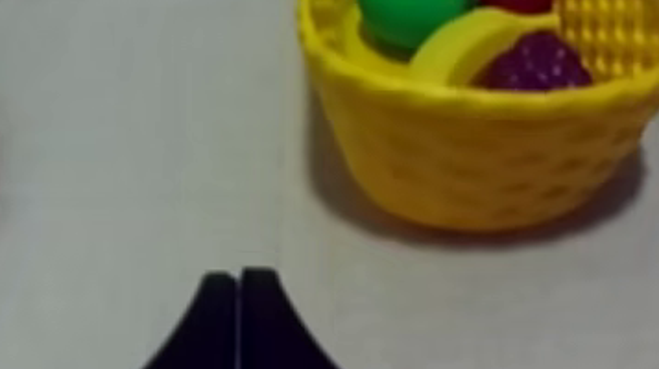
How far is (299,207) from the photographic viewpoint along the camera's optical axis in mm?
355

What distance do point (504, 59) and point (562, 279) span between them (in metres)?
0.11

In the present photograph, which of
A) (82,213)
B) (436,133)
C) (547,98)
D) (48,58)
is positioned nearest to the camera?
(547,98)

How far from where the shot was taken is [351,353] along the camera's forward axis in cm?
30.4

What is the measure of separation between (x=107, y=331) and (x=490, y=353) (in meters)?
0.17

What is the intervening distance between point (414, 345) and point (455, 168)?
0.260ft

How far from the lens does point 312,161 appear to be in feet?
1.23

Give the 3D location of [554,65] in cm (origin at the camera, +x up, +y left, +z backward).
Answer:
(5.8, -11.4, -34.7)

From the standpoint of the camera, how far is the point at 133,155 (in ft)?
1.24

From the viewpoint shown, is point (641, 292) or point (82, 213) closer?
point (641, 292)

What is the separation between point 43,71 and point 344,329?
0.26 meters

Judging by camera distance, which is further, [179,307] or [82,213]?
[82,213]

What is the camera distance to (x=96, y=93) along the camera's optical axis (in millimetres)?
410

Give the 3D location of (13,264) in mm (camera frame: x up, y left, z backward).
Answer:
(-42, 156, -332)

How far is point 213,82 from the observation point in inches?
16.27

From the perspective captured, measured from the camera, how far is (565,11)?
16.10 inches

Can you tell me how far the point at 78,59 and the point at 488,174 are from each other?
0.27m

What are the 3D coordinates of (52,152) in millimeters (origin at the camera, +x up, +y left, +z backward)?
(17, 154, -380)

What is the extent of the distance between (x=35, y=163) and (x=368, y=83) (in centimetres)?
21.0

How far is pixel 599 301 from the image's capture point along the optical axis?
0.32m

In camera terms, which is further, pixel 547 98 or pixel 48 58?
pixel 48 58

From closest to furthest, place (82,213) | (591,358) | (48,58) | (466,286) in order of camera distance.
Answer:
(591,358)
(466,286)
(82,213)
(48,58)

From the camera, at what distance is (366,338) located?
30.9 centimetres
